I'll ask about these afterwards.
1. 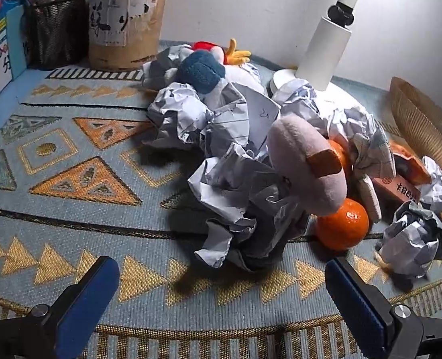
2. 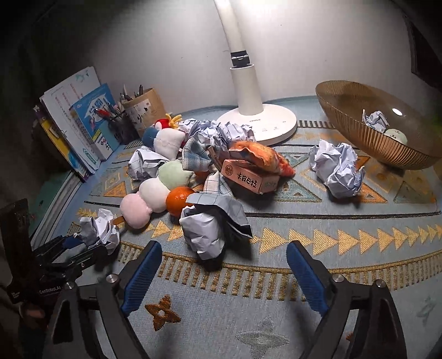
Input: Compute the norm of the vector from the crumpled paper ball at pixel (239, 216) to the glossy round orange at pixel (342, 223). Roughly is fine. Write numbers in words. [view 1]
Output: three inches
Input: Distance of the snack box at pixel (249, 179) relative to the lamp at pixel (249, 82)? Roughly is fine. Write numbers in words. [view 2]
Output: eight inches
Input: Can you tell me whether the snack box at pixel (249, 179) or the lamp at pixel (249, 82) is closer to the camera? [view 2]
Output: the snack box
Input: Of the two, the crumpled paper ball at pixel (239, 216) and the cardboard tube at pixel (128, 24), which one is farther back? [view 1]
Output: the cardboard tube
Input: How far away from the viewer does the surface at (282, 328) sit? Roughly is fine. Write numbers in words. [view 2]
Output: four inches
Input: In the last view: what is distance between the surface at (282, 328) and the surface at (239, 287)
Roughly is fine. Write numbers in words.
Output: two inches
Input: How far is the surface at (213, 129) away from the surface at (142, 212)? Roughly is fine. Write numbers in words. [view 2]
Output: seven inches
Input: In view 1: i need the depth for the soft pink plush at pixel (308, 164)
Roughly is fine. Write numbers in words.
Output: four inches
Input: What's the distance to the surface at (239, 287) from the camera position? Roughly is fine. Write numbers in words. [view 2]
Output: six inches
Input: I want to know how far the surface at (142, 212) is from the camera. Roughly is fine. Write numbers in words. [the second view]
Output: eight inches
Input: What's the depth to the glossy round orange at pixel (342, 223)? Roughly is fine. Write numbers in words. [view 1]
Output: six inches
